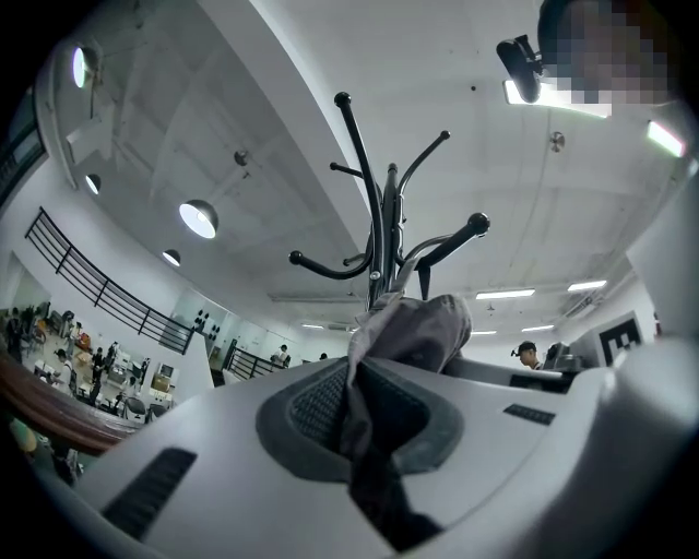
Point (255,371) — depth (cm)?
Point (255,371) sits 383.7 cm from the camera.
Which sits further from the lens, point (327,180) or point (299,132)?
Of the two, point (299,132) and point (327,180), the farther is point (327,180).
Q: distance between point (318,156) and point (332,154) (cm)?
The distance of point (318,156) from point (332,154) is about 7.9 cm.
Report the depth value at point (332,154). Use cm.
The range from the camera to point (332,154) is 72.5 cm.
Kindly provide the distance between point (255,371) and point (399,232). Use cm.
The distance from point (255,371) to point (399,232) is 524.1 cm.
